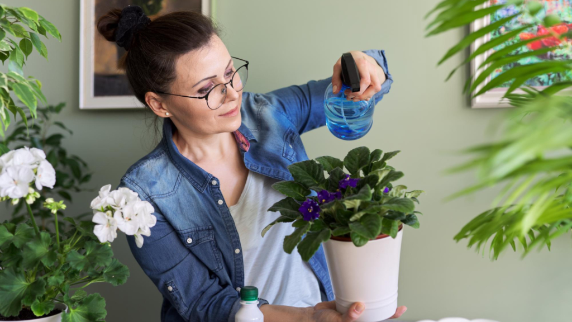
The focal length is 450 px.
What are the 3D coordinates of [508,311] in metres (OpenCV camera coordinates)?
(0.71, 0.48, 1.43)

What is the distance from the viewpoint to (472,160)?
458mm

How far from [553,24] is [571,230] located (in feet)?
3.13

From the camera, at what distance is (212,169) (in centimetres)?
139

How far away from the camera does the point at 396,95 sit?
148 cm

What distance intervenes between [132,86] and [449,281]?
1196 mm

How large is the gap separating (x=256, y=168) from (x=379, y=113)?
478 millimetres

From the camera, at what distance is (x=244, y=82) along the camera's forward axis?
4.40 ft

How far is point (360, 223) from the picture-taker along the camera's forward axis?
2.58 feet

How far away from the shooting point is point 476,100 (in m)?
1.39

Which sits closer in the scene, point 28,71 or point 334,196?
point 334,196

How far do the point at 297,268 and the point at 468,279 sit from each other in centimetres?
58

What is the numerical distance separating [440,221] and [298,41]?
0.78 meters

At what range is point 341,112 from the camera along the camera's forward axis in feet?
3.92

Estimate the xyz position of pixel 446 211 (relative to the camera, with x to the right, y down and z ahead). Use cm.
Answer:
(53, 17, 146)

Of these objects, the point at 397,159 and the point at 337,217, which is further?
the point at 397,159

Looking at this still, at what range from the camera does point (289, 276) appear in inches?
51.9

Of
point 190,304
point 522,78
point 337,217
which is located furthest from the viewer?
point 190,304

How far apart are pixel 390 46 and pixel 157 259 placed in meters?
0.98

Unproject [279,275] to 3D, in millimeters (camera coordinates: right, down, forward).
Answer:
(-21, 338, 1314)

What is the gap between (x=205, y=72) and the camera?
1.21 metres

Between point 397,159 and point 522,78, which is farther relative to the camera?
point 397,159

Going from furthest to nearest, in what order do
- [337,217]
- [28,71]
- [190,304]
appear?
[28,71], [190,304], [337,217]
